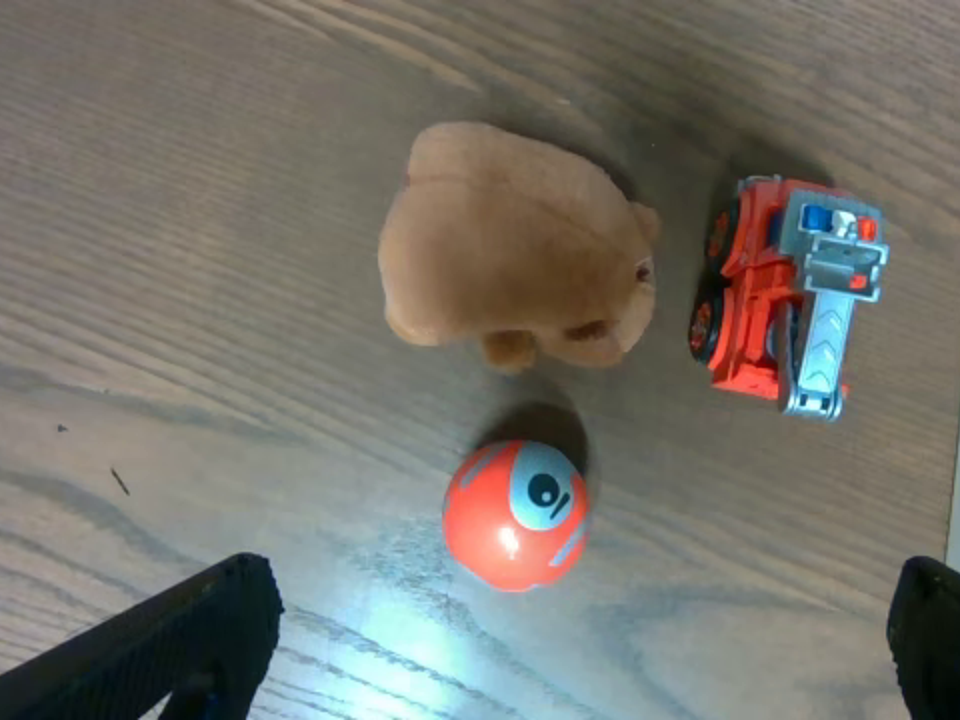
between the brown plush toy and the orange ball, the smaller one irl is the orange ball.
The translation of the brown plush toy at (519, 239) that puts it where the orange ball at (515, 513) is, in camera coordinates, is 3 mm to the left, 95 mm down and 20 mm forward.
